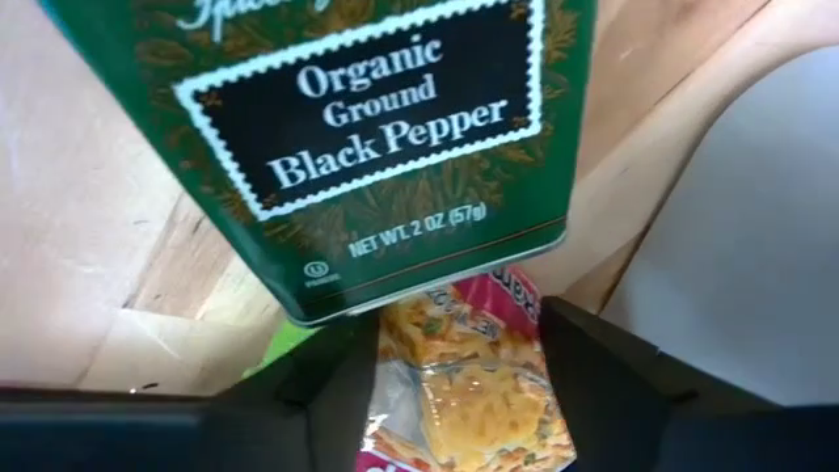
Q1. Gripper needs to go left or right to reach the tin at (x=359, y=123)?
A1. Left.

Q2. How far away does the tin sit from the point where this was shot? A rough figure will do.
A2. 2 in.

